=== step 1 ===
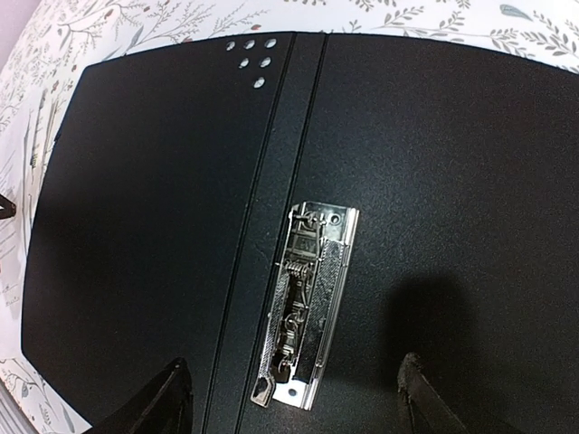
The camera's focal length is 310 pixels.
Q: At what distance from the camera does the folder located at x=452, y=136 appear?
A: 13.1 cm
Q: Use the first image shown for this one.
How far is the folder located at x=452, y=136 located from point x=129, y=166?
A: 19.8 cm
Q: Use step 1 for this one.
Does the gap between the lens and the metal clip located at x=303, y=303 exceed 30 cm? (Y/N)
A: N
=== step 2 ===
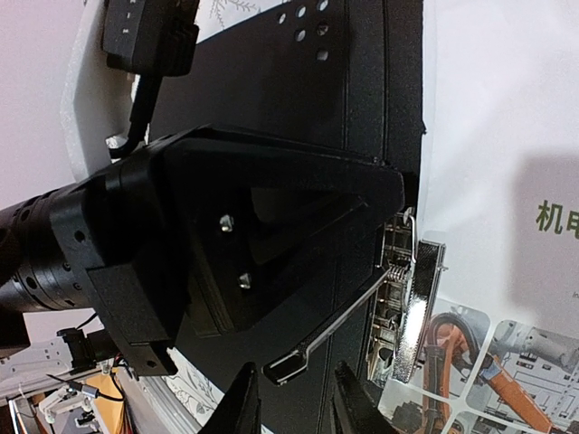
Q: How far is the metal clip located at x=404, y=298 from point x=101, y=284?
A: 11.9 cm
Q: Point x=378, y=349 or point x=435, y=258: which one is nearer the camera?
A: point x=435, y=258
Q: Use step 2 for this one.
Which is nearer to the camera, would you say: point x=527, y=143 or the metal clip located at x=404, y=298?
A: point x=527, y=143
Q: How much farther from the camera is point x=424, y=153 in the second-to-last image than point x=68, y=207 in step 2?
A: 7.2 cm
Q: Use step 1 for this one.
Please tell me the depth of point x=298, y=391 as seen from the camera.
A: 13.3 cm
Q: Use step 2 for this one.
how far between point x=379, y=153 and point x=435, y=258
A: 5.1 cm
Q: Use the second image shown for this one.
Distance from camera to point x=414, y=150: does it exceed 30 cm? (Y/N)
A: N
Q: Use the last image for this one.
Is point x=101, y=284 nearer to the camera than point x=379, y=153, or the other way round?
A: point x=101, y=284
